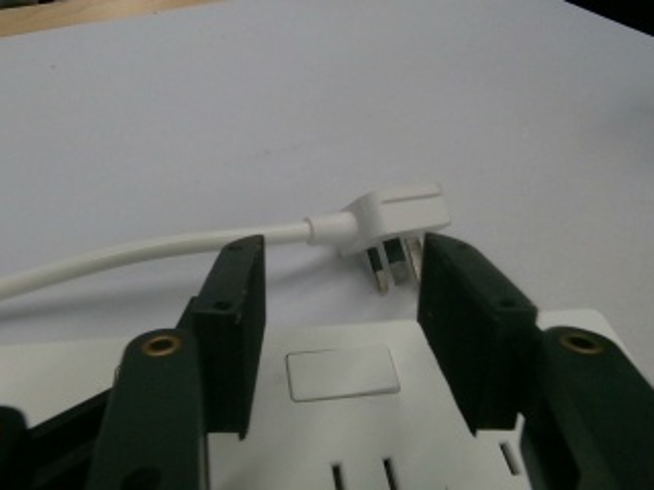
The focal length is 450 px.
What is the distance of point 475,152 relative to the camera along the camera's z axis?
0.25m

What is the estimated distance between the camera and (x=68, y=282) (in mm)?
153

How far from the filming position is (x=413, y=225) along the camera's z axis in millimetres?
157

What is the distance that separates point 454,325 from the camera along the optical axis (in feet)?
0.28

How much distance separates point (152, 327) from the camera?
0.482 ft

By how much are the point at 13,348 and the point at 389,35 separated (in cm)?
32.6

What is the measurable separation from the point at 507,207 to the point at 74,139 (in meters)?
0.21

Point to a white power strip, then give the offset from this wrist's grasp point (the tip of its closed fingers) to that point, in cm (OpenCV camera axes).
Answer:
[346,376], offset (0.3, 2.8, 0.5)

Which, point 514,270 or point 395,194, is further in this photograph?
point 514,270

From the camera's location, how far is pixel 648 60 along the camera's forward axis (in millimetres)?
388

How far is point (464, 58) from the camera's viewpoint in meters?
0.34

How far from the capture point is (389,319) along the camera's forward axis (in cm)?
16.5

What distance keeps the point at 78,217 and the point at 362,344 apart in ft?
0.42

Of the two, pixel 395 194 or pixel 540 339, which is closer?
pixel 540 339

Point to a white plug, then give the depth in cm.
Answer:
(391,215), 15.4 cm

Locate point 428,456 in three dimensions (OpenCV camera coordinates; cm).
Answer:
(2.5, 5.2, 11.0)

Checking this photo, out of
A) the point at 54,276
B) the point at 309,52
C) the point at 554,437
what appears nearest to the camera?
the point at 554,437

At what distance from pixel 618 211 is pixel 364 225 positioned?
0.16 m

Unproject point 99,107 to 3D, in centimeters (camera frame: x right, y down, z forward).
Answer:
(-12.0, -7.3, 22.5)
